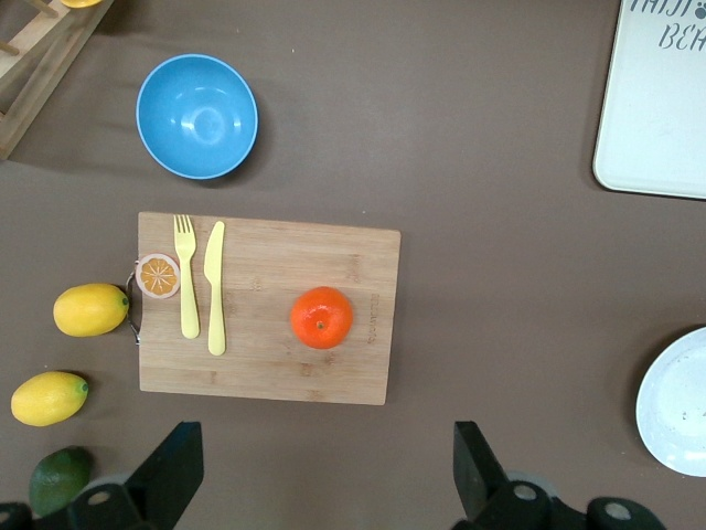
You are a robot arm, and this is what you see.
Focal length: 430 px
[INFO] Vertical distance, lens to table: 56 centimetres
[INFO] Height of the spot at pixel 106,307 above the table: 5 centimetres
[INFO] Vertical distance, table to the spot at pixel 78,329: 5 centimetres
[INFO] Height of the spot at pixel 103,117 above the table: 0 centimetres
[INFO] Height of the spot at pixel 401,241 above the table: 0 centimetres
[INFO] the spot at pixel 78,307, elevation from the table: 6 centimetres
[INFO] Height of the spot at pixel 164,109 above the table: 3 centimetres
